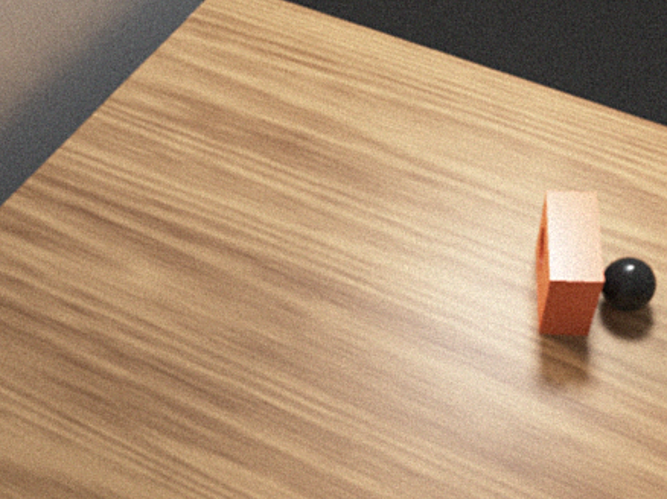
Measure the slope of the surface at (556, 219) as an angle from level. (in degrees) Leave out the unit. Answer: 1
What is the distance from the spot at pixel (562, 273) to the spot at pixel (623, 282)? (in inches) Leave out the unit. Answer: 2
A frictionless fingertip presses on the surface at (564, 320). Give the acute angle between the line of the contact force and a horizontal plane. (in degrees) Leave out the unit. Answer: 0
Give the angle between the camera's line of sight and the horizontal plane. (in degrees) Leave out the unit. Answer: 50
